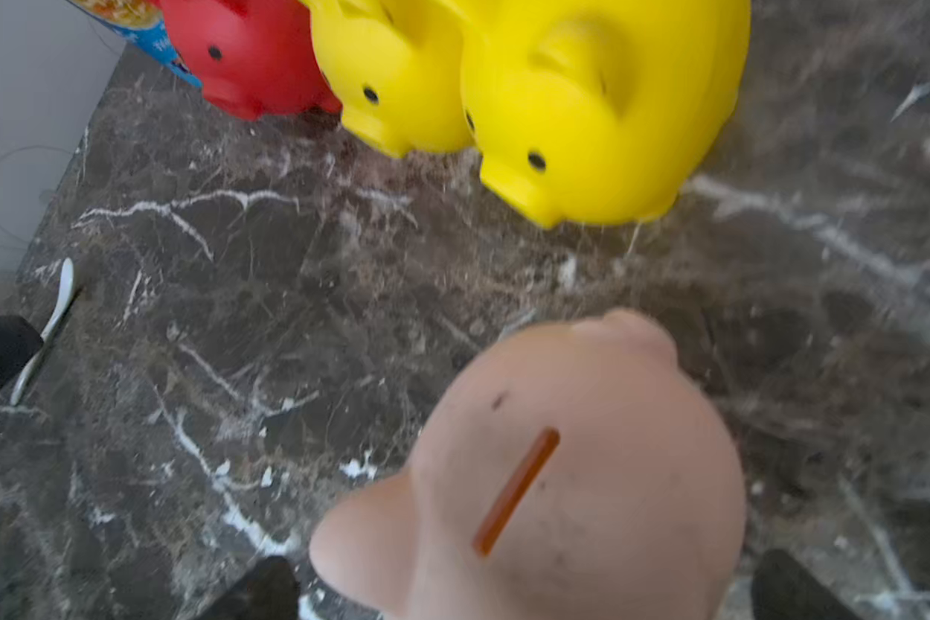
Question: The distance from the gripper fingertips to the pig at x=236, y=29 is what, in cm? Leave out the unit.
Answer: 30.7

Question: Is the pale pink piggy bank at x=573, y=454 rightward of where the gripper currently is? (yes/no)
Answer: Yes

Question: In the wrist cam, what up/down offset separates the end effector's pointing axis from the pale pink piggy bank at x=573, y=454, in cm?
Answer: up by 0.3

